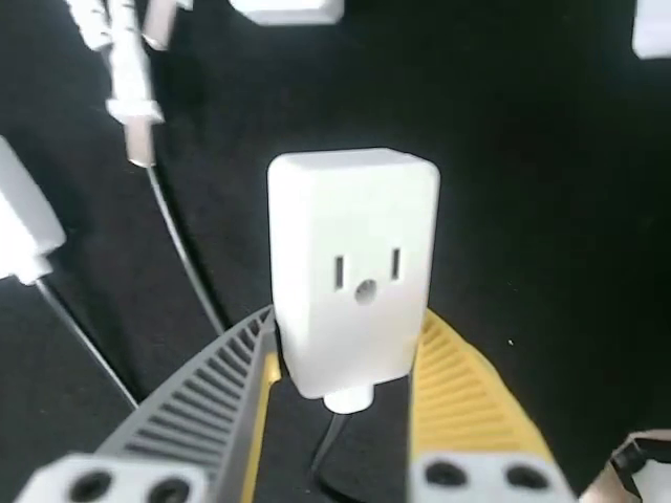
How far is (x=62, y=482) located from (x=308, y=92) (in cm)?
12.6

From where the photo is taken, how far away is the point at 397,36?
0.147 meters

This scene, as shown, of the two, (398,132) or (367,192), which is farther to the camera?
(398,132)

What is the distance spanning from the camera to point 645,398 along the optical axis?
0.163 m

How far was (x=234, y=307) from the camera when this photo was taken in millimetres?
182

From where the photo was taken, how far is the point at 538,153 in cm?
14.8

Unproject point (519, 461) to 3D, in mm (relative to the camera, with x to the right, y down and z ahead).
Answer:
(31, 34, 75)

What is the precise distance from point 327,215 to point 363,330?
0.030 m

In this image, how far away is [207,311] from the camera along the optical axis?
184 millimetres

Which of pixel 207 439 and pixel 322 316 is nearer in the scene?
pixel 207 439

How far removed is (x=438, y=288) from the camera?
166 millimetres

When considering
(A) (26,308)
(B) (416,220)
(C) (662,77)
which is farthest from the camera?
(A) (26,308)

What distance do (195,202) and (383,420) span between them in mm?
109

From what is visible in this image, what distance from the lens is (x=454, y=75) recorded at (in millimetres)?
147

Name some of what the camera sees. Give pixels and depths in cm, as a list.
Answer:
- white outlet socket (353, 263): 10.4 cm

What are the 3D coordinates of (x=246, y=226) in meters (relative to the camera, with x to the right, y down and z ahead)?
(-0.028, -0.007, 0.172)

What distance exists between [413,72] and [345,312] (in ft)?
0.273

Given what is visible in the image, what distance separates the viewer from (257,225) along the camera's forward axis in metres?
0.172
